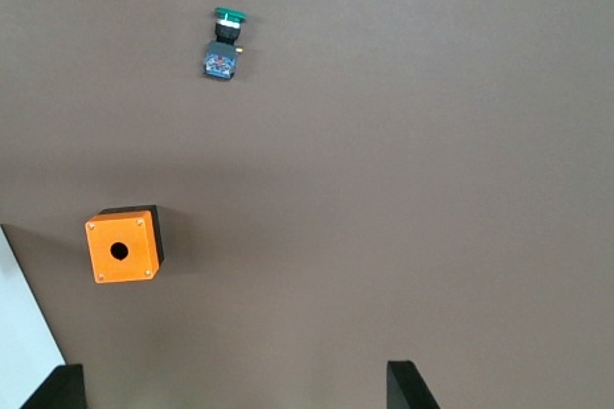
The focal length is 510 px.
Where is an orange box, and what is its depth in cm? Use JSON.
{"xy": [125, 236], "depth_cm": 60.4}
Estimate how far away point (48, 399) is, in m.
0.127
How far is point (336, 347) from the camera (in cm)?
69.5
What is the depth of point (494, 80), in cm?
61.4
